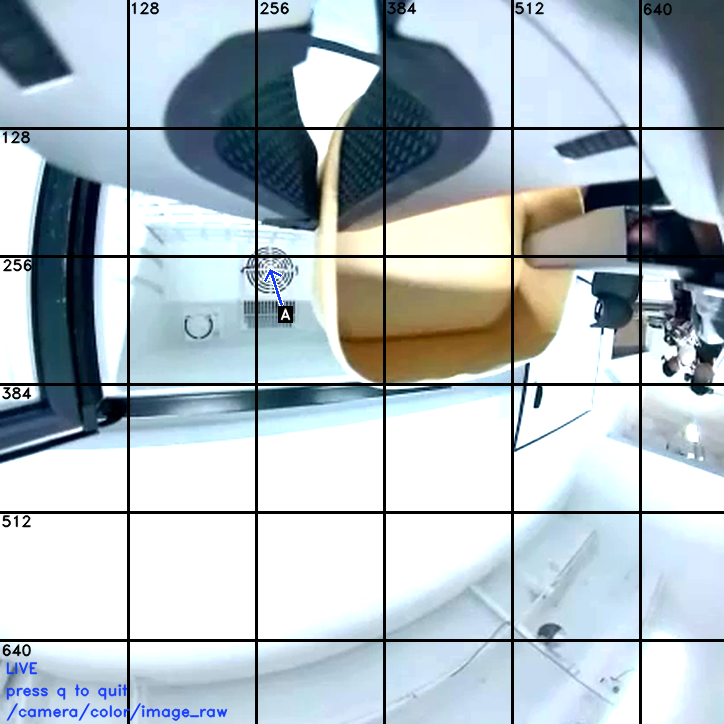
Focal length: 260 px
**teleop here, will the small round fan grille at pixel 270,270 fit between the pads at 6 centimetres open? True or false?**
false

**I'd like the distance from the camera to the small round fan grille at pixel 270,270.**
approx. 43.9 centimetres

